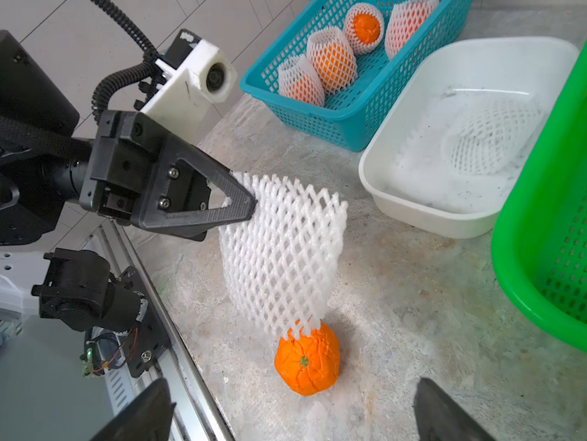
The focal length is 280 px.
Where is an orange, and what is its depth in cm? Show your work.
Location: (307, 357)
Edges: (276, 369), (339, 352)
Apparent size = sqrt((339 - 276)^2 + (369 - 352)^2) = 65 px
True size: about 6.6 cm
Distance = focal length * true size / apparent size = 280 * 6.6 / 65 = 28.4 cm
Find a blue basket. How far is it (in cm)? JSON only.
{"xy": [346, 122], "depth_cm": 37.0}
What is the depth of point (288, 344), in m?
0.285
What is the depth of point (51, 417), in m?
0.453
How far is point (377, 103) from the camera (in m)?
0.380
